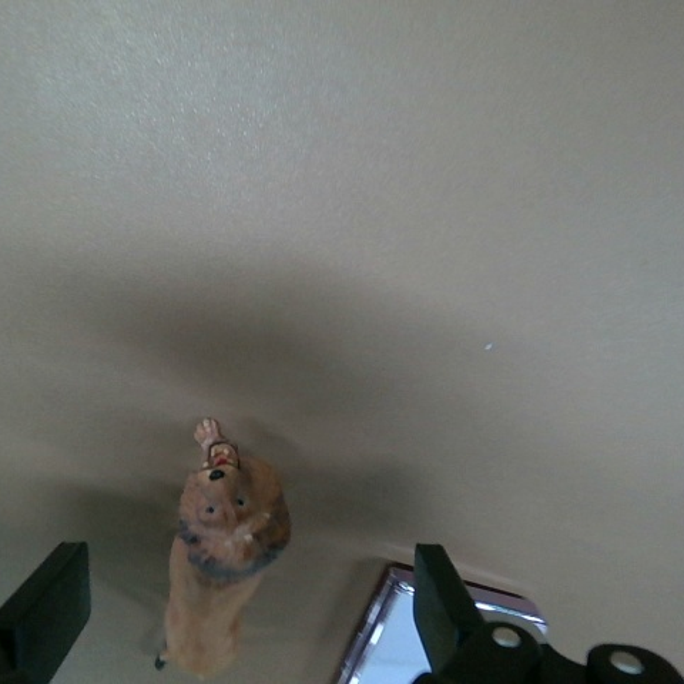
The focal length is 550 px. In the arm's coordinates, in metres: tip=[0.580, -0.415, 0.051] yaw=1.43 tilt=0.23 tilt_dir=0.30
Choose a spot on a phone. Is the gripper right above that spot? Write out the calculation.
Phone: pixel (394, 646)
Going straight down, the gripper lands at: (253, 557)
Error right in the image: about 0.060 m
Error up in the image: about -0.086 m
Image right, in the arm's axes = (cos(yaw), sin(yaw)) = (cos(1.43), sin(1.43)) = (0.140, 0.990)
Image up, in the arm's axes = (-sin(yaw), cos(yaw)) = (-0.990, 0.140)
Move = error right * image right + error up * image up = 0.060 * (0.140, 0.990) + (-0.086) * (-0.990, 0.140) = (0.094, 0.047) m
New position = tip + move = (0.580, -0.415) + (0.094, 0.047) = (0.674, -0.368) m
Length of the move = sqrt(0.094^2 + 0.047^2) = 0.105 m
Lined up (within 0.02 m)? 0.105 >= 0.02, so no
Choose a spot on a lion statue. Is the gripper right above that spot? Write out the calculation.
Lion statue: pixel (224, 556)
Going straight down, the gripper lands at: (253, 557)
Error right in the image: about -0.008 m
Error up in the image: about 0.007 m
Image right, in the arm's axes = (cos(yaw), sin(yaw)) = (cos(1.43), sin(1.43)) = (0.140, 0.990)
Image up, in the arm's axes = (-sin(yaw), cos(yaw)) = (-0.990, 0.140)
Move = error right * image right + error up * image up = -0.008 * (0.140, 0.990) + 0.007 * (-0.990, 0.140) = (-0.008, -0.007) m
New position = tip + move = (0.580, -0.415) + (-0.008, -0.007) = (0.572, -0.422) m
Length of the move = sqrt((-0.008)^2 + (-0.007)^2) = 0.011 m
Lined up (within 0.02 m)? 0.011 < 0.02, so yes
